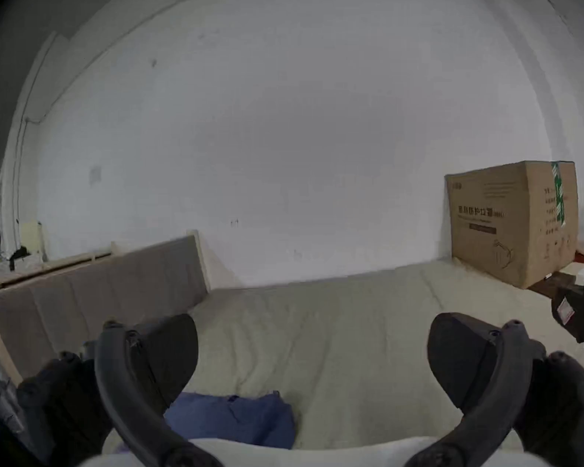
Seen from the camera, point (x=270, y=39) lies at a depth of 97.4 centimetres.
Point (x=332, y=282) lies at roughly 105.0 centimetres from the camera.
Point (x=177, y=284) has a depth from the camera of 93.1 centimetres.
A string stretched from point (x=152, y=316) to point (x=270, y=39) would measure 167.4 centimetres.
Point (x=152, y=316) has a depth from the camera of 71.6 centimetres.
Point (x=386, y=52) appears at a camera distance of 88.5 centimetres.
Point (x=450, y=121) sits 89.9 centimetres from the camera.
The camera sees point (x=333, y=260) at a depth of 112.4 centimetres.
